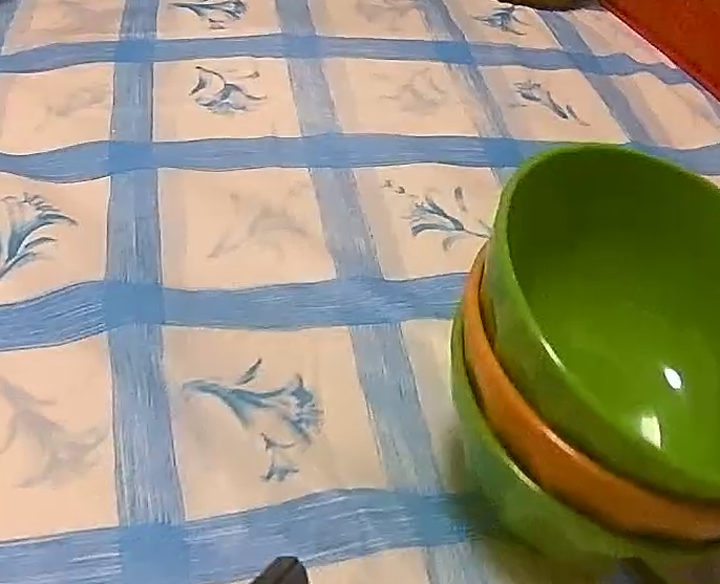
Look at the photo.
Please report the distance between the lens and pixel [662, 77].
approx. 587 millimetres
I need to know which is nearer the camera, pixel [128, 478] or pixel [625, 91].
pixel [128, 478]
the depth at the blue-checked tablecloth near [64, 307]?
approx. 348 millimetres
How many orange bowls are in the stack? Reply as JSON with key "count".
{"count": 1}
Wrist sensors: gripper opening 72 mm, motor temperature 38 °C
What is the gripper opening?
72 mm
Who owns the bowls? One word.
Unknown
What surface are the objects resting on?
A table with a patterned tablecloth
